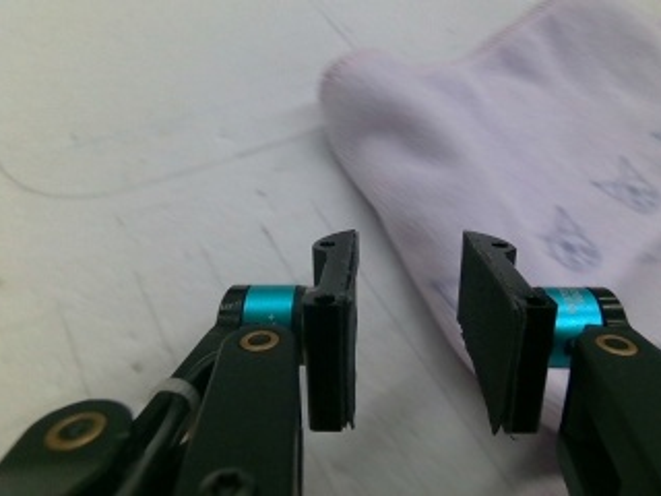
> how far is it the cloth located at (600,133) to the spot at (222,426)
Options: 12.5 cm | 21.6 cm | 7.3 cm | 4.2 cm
21.6 cm
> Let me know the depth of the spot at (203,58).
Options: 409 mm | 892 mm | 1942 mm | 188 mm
188 mm
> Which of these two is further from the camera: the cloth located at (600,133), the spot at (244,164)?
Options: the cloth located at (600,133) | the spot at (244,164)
the cloth located at (600,133)
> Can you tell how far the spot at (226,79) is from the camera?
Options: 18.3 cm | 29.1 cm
18.3 cm
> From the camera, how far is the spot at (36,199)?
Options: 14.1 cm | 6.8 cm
14.1 cm
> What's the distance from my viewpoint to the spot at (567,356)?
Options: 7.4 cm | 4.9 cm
7.4 cm
